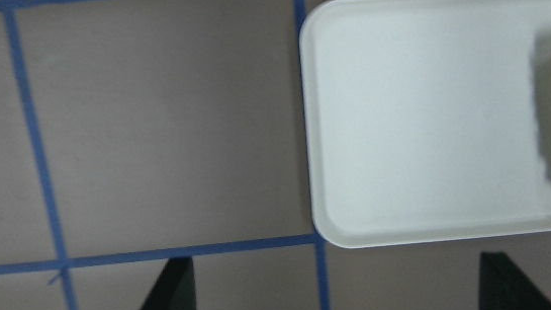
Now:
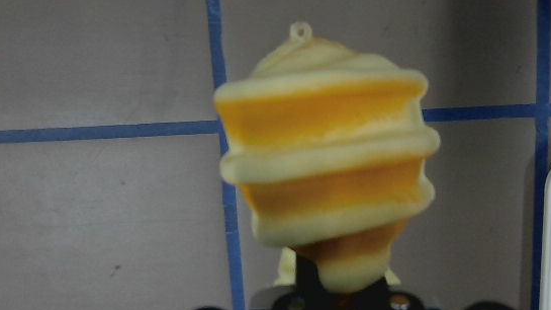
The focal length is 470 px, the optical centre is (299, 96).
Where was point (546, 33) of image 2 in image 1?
out of view
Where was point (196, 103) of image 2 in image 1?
out of view
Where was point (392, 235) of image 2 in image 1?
moved
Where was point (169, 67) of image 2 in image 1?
out of view
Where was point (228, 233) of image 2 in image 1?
[28, 105]
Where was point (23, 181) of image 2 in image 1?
out of view
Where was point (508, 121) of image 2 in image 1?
out of view
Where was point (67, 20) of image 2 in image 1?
out of view
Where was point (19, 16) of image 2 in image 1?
out of view
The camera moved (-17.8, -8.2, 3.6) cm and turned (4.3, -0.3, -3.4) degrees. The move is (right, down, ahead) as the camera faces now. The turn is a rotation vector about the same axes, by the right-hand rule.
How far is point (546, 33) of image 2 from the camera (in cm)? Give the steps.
Match in image 1: out of view, so can't triangulate
Estimated depth ≈ 34.3 cm
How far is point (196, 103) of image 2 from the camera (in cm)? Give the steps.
Match in image 1: out of view, so can't triangulate
Estimated depth ≈ 35.3 cm
